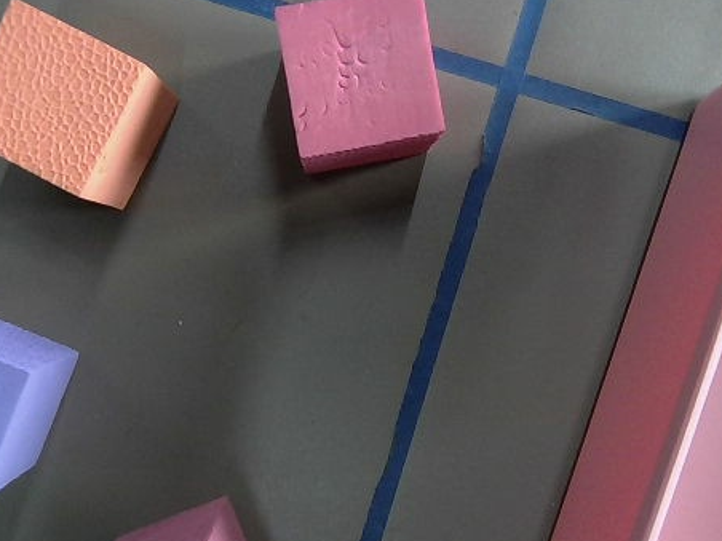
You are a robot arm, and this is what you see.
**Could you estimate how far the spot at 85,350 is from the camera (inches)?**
Its depth is about 13.9 in.

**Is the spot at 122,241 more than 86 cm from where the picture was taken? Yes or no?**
No.

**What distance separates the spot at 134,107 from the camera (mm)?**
About 300 mm.

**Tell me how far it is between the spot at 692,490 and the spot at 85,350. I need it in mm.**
Around 300 mm.

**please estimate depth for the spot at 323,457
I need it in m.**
Roughly 0.356 m from the viewpoint.

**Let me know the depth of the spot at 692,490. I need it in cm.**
It's about 35.9 cm away.

